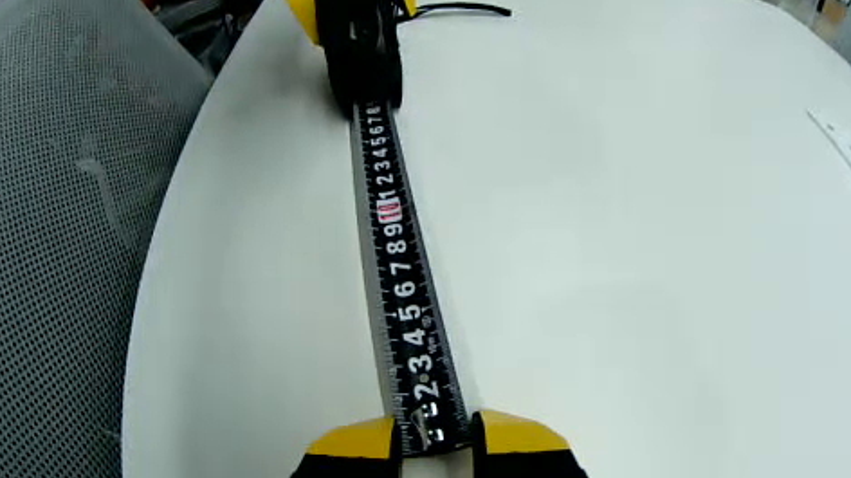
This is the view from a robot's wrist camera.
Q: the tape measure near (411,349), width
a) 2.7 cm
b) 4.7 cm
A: a
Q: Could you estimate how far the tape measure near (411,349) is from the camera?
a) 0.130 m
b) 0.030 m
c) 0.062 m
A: a
